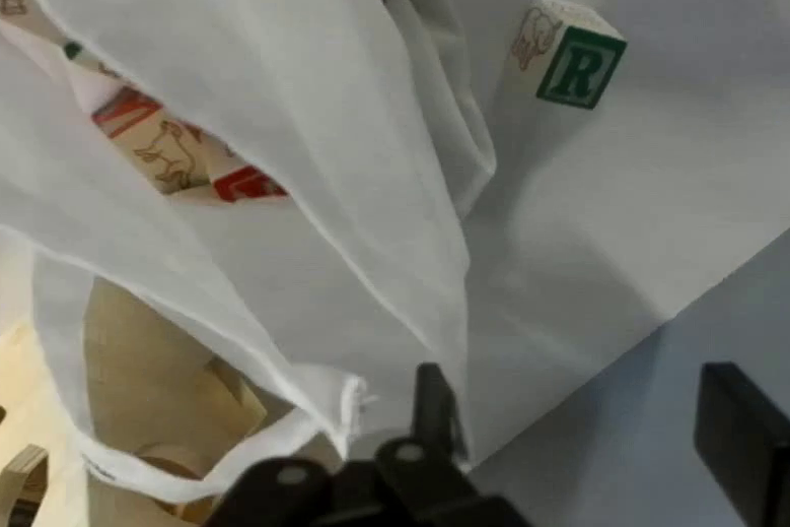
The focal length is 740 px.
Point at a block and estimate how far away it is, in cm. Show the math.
Location: (567, 49)
Endpoints: (518, 36), (614, 72)
Apparent span = √((614 - 518)² + (72 - 36)²) = 103 px
Physical span ≈ 4.0 cm
Distance from the camera = focal length × physical span / apparent span = 740 × 4.0 / 103 = 28.7 cm
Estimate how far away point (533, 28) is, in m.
0.29
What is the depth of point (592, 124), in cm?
34.6
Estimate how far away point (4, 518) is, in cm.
26.8
